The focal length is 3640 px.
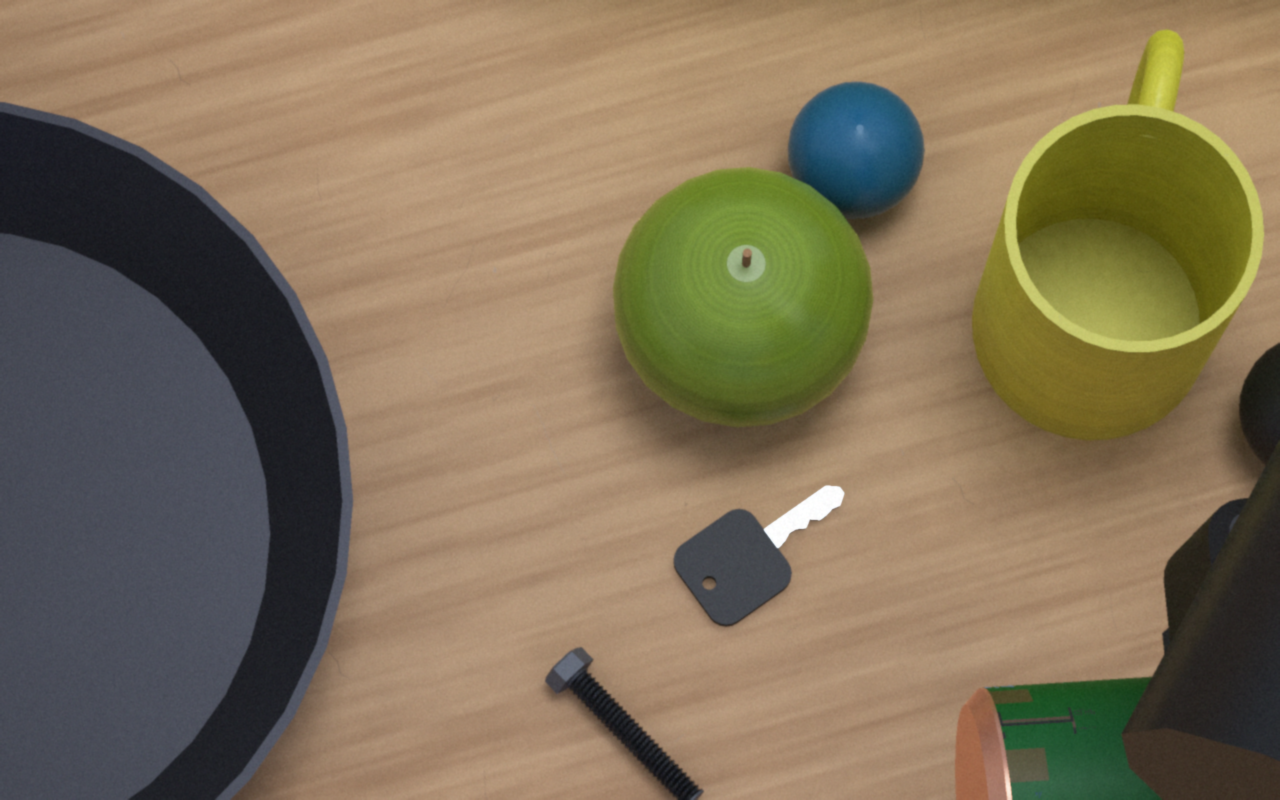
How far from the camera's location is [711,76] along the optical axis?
3.558 ft

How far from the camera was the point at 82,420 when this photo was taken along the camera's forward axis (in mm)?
1054

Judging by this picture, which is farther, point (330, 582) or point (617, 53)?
point (617, 53)

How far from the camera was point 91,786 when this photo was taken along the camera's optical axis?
3.370 ft

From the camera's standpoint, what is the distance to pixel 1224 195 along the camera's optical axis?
3.258 ft

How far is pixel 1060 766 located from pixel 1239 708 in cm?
29.0

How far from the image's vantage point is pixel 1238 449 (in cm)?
105.6

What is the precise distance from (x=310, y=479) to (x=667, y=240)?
121 millimetres

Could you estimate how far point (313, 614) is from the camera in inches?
39.54

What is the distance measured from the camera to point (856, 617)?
1.044 metres

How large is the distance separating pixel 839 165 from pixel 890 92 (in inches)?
1.16

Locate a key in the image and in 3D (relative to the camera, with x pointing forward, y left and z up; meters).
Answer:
(745, 558), at (1.044, -0.030, -0.045)

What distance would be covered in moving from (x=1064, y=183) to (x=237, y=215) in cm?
24.3

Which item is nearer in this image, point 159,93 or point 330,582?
point 330,582

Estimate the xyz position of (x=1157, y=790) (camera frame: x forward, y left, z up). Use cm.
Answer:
(66.6, -9.5, -7.1)

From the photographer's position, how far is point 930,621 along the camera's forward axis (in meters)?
1.043

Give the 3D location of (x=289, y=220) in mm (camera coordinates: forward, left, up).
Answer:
(1073, 103, 53)

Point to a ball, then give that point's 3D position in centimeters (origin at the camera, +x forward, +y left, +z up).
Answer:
(857, 148), at (103.8, -6.2, 7.2)
